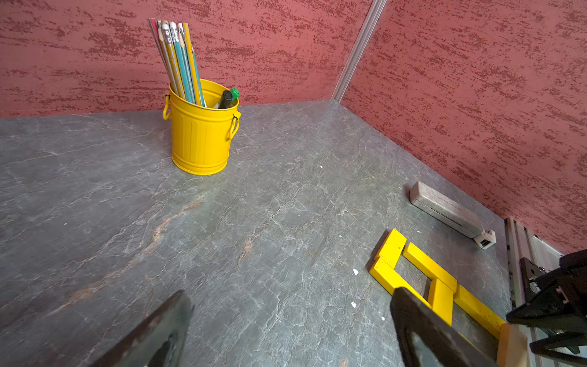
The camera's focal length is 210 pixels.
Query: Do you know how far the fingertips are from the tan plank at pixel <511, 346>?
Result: 41.8 cm
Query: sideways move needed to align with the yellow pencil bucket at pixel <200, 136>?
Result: left: 13.5 cm
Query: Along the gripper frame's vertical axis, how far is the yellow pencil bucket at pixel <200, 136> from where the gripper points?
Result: up: 0.6 cm
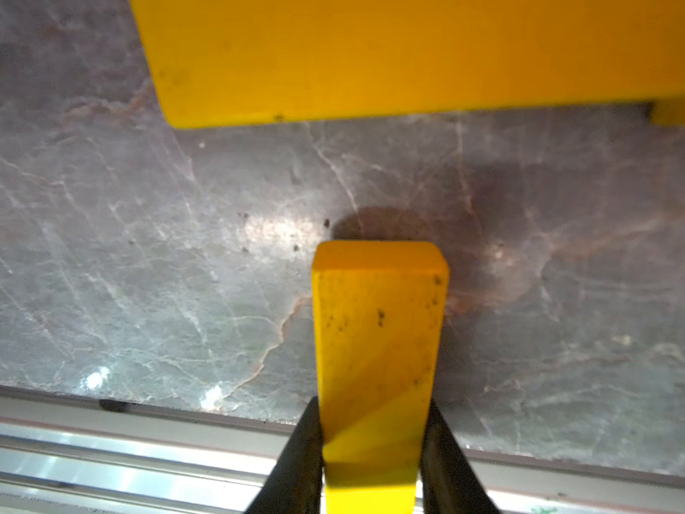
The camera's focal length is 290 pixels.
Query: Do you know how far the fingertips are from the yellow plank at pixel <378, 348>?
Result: 3.8 cm
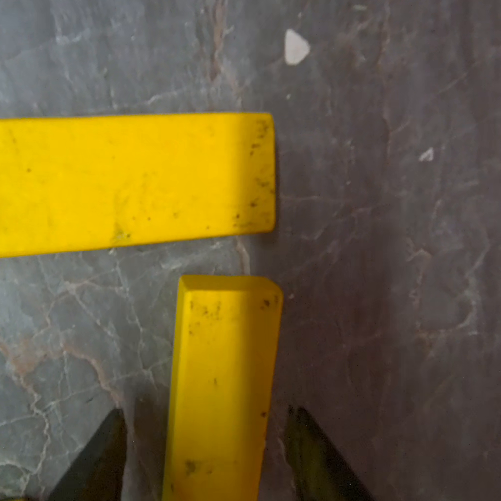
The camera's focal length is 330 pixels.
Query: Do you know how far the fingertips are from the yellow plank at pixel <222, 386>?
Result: 1.9 cm
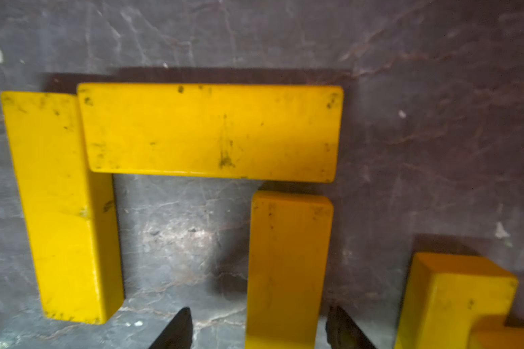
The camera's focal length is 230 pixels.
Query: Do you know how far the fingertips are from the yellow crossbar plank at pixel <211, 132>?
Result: 7.5 cm
